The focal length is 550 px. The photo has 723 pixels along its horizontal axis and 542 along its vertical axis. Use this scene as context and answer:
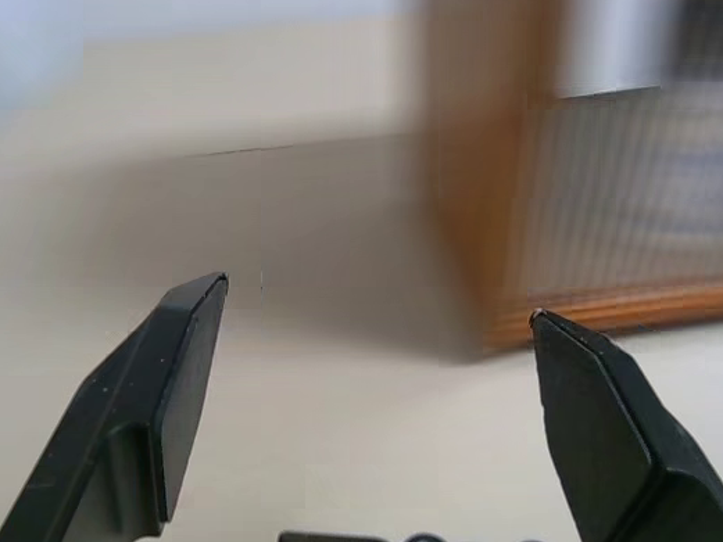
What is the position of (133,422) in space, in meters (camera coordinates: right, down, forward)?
(-0.028, 0.018, 0.066)

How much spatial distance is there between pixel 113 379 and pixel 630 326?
19.6 cm

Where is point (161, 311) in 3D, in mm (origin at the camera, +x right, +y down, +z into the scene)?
(-30, 6, 82)

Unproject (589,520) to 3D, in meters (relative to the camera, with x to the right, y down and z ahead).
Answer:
(0.035, 0.039, 0.085)

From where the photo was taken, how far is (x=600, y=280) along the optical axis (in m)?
0.209

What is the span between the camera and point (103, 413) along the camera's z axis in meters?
0.066

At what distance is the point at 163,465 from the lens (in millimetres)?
69

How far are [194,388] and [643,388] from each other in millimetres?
66

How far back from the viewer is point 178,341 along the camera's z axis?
0.077m

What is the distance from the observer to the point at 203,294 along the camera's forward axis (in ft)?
0.289

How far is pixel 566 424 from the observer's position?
0.304 ft

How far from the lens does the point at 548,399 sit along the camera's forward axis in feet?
0.331

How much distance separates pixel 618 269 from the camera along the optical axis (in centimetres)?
20.7

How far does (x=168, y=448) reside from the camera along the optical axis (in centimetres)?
7.1

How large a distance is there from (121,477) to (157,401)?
1.0 centimetres
